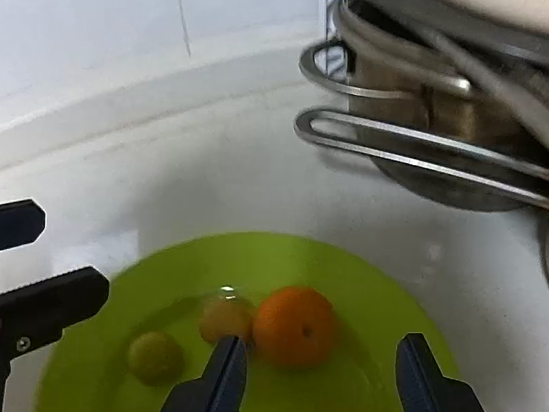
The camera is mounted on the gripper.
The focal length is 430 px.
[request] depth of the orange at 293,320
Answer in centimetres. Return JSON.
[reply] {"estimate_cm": 20.2}
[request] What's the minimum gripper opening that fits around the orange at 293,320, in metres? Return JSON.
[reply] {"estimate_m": 0.042}
